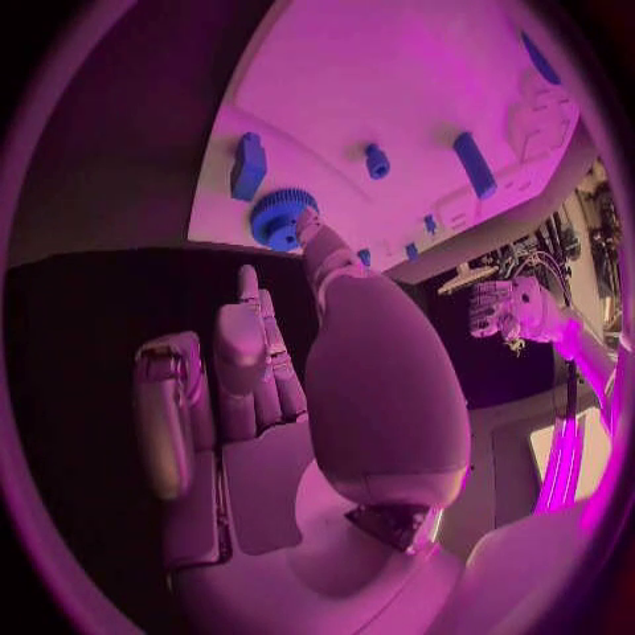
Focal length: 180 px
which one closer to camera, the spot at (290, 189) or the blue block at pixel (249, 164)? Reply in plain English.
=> The blue block at pixel (249, 164) is closest.
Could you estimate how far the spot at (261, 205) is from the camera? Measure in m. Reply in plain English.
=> The spot at (261, 205) sits about 0.124 meters away.
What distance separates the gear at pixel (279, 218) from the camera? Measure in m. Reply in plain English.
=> It's 0.133 meters away.
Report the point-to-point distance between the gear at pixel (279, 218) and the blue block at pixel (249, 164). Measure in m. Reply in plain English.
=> Straight line: 0.064 meters.
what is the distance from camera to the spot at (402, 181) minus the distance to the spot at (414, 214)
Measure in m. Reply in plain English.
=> Around -0.066 meters, I think.
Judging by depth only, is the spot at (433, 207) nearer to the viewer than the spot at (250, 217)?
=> No
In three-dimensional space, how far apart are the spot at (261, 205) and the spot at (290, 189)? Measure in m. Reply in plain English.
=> Roughly 0.024 meters in a straight line.
